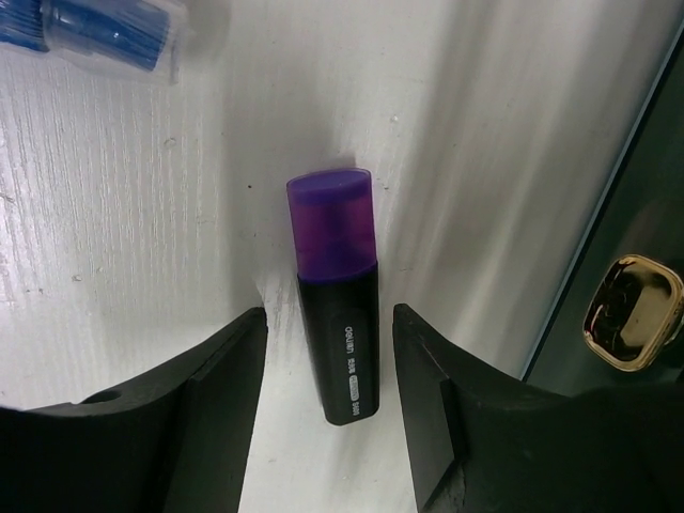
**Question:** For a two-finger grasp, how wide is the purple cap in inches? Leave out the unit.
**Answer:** 1.0

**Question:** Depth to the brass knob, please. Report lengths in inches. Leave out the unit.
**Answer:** 5.6

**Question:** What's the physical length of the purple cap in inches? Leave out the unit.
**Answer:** 1.4

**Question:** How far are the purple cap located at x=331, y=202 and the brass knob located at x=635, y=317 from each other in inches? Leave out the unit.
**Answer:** 4.3

